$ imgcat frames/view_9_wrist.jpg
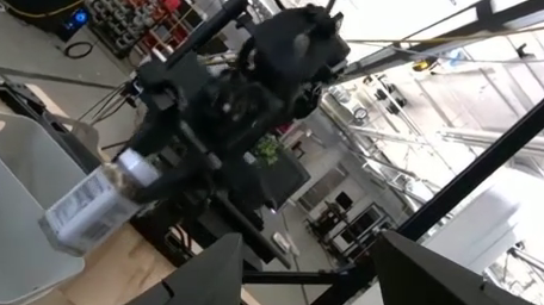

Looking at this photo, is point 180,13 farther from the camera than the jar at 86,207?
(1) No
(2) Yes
(2)
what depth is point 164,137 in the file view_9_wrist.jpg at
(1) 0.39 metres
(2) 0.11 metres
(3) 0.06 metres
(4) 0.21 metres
(1)
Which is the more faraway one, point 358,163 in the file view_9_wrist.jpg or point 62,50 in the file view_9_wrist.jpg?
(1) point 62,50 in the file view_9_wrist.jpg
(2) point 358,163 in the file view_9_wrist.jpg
(2)
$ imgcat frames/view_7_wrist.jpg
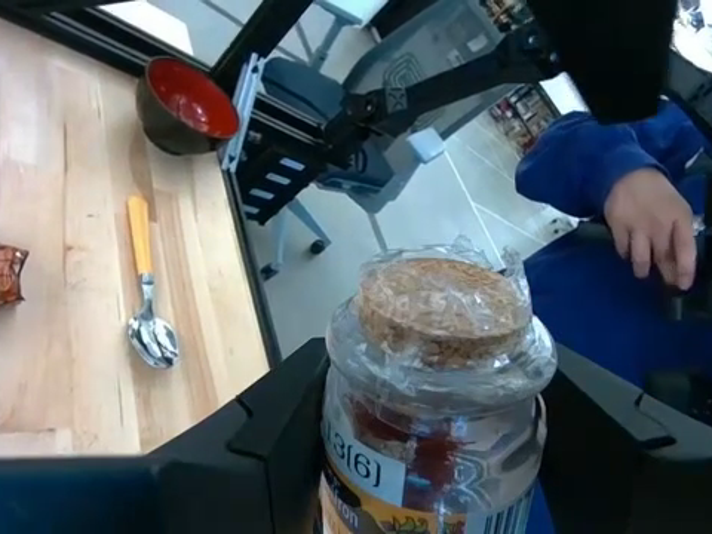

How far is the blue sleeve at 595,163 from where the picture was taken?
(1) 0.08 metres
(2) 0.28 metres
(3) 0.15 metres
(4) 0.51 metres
(4)
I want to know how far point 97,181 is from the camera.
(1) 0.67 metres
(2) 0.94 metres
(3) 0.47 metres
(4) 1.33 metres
(3)
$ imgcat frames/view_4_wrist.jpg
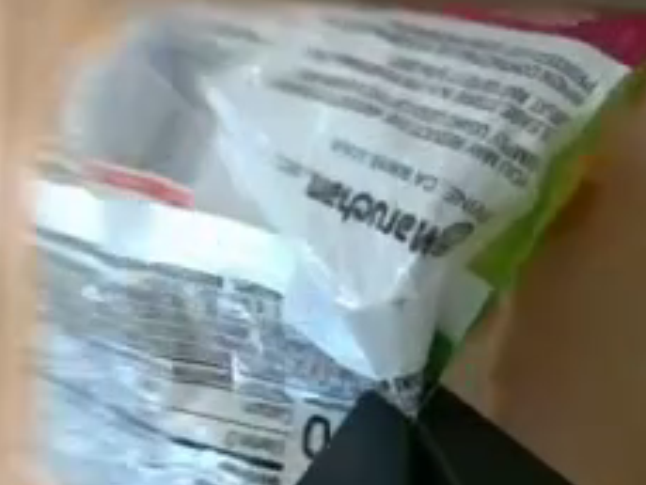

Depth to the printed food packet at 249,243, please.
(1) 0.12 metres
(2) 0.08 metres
(1)
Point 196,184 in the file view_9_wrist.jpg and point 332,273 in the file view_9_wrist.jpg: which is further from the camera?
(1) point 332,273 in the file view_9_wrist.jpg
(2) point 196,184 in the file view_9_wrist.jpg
(1)
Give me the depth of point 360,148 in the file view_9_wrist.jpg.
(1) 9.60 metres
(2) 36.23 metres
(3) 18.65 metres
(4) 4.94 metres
(4)
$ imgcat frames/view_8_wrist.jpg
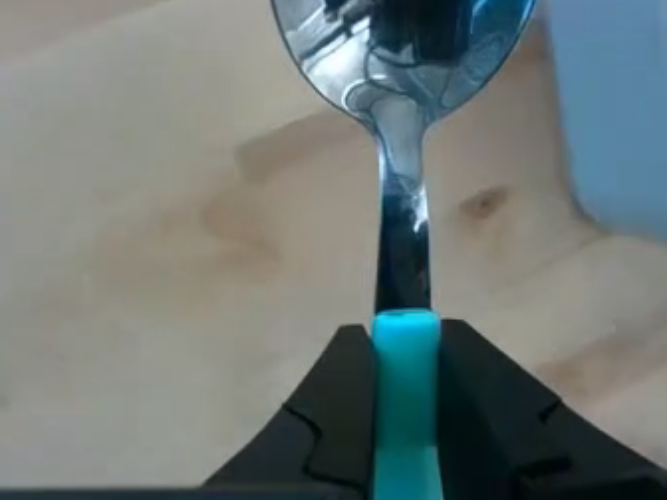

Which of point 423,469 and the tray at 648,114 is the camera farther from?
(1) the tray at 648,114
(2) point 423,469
(1)
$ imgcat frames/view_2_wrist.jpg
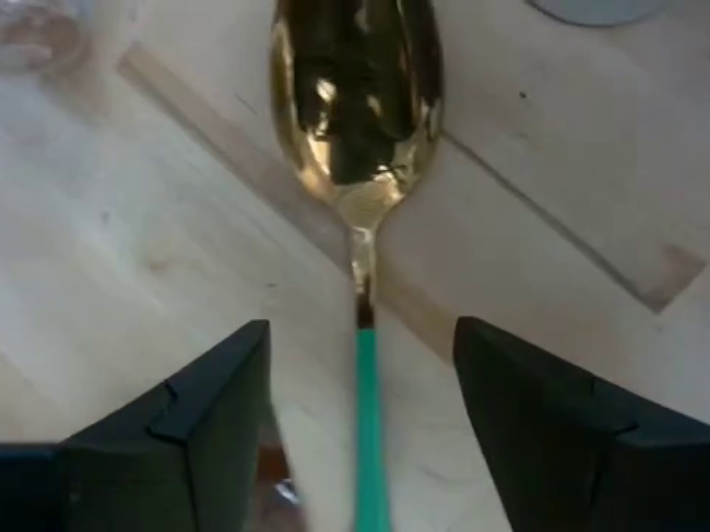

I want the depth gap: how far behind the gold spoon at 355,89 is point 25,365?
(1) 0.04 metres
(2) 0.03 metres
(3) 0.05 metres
(2)
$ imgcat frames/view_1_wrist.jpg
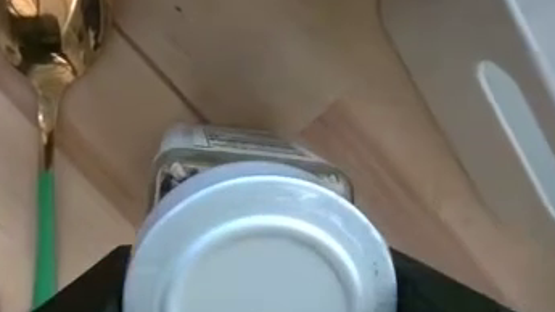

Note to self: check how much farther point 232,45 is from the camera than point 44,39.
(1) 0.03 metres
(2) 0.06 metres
(1)
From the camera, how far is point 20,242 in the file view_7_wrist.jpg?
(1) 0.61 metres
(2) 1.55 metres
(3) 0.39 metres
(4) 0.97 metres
(3)
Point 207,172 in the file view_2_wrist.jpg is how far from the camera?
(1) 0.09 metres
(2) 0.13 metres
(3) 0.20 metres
(2)
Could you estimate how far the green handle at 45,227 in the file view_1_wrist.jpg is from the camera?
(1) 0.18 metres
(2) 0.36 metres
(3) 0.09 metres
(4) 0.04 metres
(1)
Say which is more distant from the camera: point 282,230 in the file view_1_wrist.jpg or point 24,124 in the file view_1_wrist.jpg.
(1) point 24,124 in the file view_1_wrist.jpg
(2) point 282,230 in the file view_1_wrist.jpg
(1)
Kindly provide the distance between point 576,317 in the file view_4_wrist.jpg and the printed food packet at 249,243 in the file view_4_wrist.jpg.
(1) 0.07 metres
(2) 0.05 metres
(1)
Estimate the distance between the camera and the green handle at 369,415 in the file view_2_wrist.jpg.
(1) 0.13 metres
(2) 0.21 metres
(1)
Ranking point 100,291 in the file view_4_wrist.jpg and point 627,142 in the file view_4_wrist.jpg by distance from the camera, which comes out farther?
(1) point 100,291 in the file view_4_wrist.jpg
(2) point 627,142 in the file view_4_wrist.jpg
(2)
